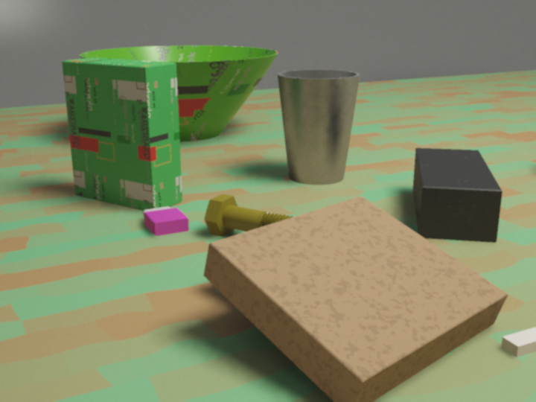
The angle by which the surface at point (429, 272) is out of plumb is 73°.
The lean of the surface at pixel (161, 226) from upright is 1°.
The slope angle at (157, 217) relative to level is 0°.
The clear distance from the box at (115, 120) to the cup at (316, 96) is 9.6 cm.
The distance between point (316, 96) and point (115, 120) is 16.0 cm.
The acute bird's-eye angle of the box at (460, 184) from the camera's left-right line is 80°.
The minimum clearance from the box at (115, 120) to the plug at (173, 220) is 1.0 cm.
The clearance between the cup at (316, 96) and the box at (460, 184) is 5.8 cm.
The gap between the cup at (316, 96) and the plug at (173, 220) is 12.9 cm.
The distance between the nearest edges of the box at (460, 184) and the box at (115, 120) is 18.0 cm.
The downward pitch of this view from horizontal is 18°.
